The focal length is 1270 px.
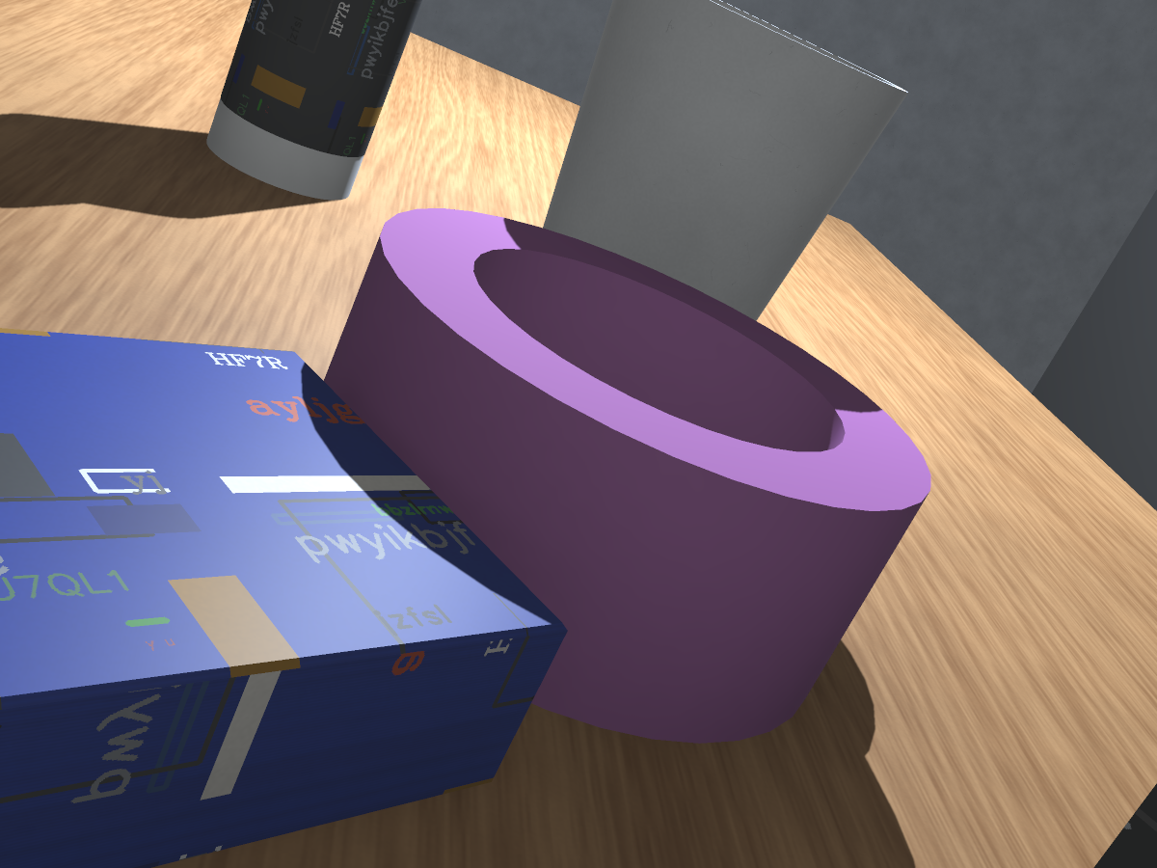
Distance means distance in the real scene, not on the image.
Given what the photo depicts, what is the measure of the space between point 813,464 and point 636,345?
2.98 inches

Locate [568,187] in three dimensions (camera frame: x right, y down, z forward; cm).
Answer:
(-0.3, -6.2, 31.9)

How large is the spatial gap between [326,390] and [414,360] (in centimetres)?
1.6

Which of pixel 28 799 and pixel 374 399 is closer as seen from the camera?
pixel 28 799

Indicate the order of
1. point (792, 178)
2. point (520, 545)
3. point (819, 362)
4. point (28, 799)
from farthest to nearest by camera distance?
point (792, 178), point (819, 362), point (520, 545), point (28, 799)

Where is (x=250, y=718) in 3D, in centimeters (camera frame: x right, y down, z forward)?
(-3.6, 3.1, 13.8)

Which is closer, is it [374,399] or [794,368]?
[374,399]

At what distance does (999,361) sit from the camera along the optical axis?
2.909 m

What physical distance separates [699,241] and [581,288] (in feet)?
0.151

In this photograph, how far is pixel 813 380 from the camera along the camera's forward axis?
0.858 ft

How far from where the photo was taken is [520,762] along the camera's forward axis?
189 millimetres

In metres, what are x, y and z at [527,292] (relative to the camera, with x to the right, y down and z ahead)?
(-0.011, -0.029, 0.265)

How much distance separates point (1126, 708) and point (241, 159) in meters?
0.294

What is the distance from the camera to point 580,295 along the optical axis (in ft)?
0.891

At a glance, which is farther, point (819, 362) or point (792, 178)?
point (792, 178)

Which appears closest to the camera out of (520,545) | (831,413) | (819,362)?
(520,545)

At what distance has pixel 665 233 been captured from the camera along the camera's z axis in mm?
304

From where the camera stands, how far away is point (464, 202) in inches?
18.91

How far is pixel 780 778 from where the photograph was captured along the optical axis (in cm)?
21.5

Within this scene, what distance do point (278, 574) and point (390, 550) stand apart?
0.020 m

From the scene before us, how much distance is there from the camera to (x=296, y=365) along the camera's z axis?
0.684ft

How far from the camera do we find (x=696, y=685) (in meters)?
0.206
